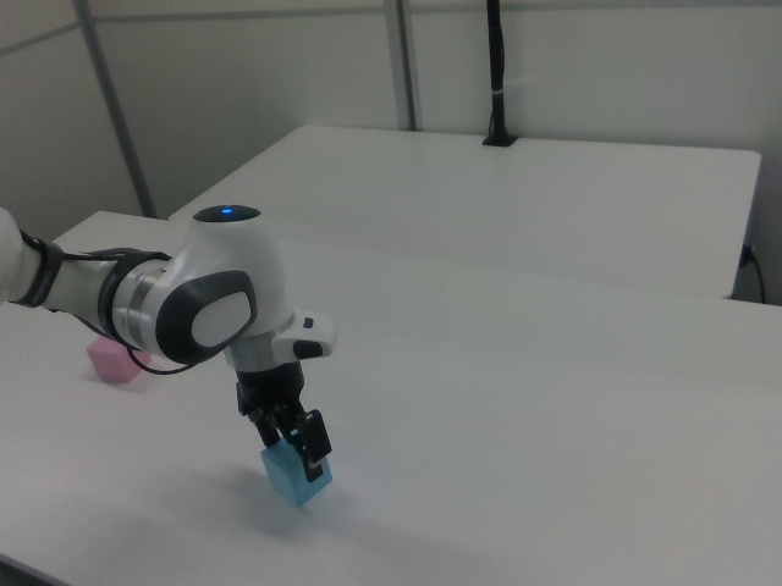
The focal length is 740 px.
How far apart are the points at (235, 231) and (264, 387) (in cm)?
19.4
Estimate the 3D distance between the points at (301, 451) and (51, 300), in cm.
32.5
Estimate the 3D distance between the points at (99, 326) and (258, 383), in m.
0.180
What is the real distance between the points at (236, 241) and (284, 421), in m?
0.244
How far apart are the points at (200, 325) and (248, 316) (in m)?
0.058
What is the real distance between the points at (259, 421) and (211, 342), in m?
0.224
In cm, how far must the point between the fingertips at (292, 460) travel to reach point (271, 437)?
4.5
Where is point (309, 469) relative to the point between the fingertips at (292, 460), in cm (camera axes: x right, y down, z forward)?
2.7, 0.0, -4.7
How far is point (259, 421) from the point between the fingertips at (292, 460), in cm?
6.9
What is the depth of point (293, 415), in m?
0.863
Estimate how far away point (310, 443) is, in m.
0.850
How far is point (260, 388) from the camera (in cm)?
83.8
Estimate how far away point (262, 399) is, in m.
0.845
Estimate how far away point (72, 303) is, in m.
0.738
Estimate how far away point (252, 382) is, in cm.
83.5
